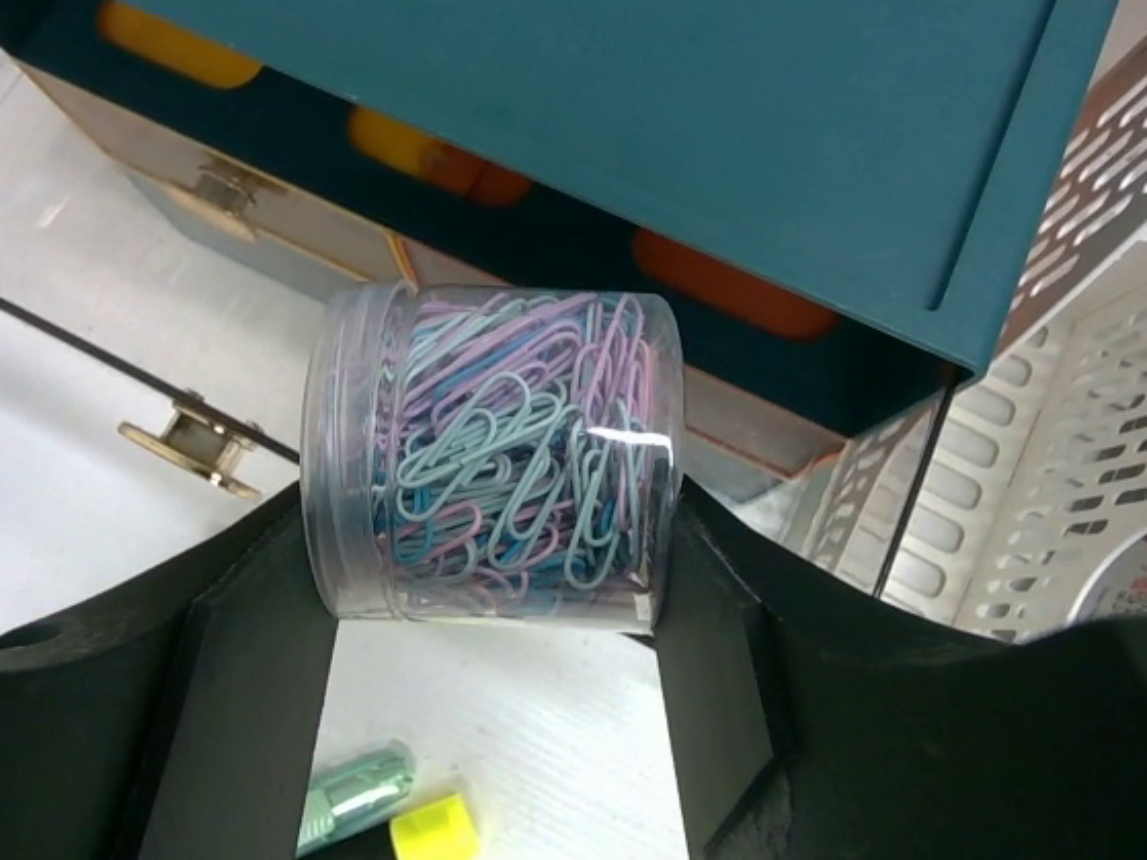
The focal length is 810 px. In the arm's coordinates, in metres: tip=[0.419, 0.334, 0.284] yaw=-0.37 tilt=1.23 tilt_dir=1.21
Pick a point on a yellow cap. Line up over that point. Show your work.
Yellow cap: pixel (442, 828)
Spot straight below the gripper: (496, 478)
Error right in the image ≈ -0.038 m
Error up in the image ≈ -0.096 m
Image right, in the arm's axes = (cos(yaw), sin(yaw)) = (cos(-0.37), sin(-0.37)) = (0.932, -0.362)
Image up, in the arm's axes = (-sin(yaw), cos(yaw)) = (0.362, 0.932)
Move = error right × image right + error up × image up = -0.038 × (0.932, -0.362) + (-0.096) × (0.362, 0.932) = (-0.070, -0.076) m
Goal = tip + move = (0.419, 0.334) + (-0.070, -0.076) = (0.349, 0.258) m
Distance to move = √((-0.070)² + (-0.076)²) = 0.103 m
Lined up already (within 0.02 m)? 0.103 ≥ 0.02, so no
